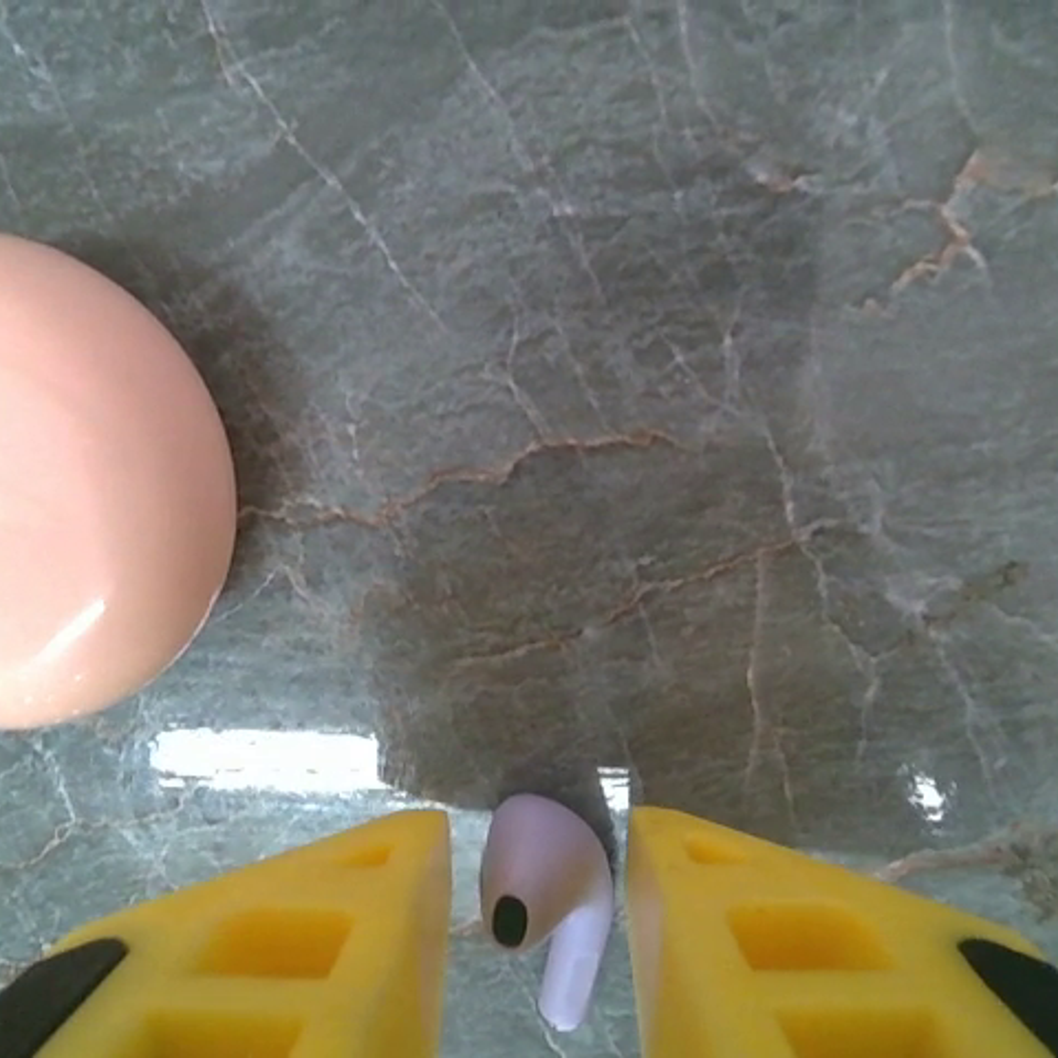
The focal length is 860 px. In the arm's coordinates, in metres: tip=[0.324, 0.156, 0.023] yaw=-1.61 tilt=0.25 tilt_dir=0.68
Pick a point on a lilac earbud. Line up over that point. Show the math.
Lilac earbud: at (549, 880)
Going straight down, the gripper lands at: (539, 845)
Gap right in the picture ≈ 0.002 m
Gap up in the picture ≈ -0.002 m
Picture right, in the arm's axes = (cos(yaw), sin(yaw)) = (cos(-1.61), sin(-1.61)) = (-0.039, -0.999)
Picture up, in the arm's axes = (-sin(yaw), cos(yaw)) = (0.999, -0.039)
Move = gap right × picture right + gap up × picture up = 0.002 × (-0.039, -0.999) + (-0.002) × (0.999, -0.039) = (-0.002, -0.002) m
Target = tip + move = (0.324, 0.156) + (-0.002, -0.002) = (0.322, 0.154) m
Length of the move = √((-0.002)² + (-0.002)²) = 0.003 m
Lined up already (within 0.02 m)? 0.003 < 0.02, so yes
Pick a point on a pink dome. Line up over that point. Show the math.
Pink dome: at (12, 474)
Going straight down, the gripper lands at: (539, 845)
Gap right in the picture ≈ -0.044 m
Gap up in the picture ≈ 0.042 m
Picture right, in the arm's axes = (cos(yaw), sin(yaw)) = (cos(-1.61), sin(-1.61)) = (-0.039, -0.999)
Picture up, in the arm's axes = (-sin(yaw), cos(yaw)) = (0.999, -0.039)
Move = gap right × picture right + gap up × picture up = -0.044 × (-0.039, -0.999) + 0.042 × (0.999, -0.039) = (0.044, 0.042) m
Target = tip + move = (0.324, 0.156) + (0.044, 0.042) = (0.368, 0.198) m
Length of the move = √(0.044² + 0.042²) = 0.061 m
Lined up already (within 0.02 m)? 0.061 ≥ 0.02, so no
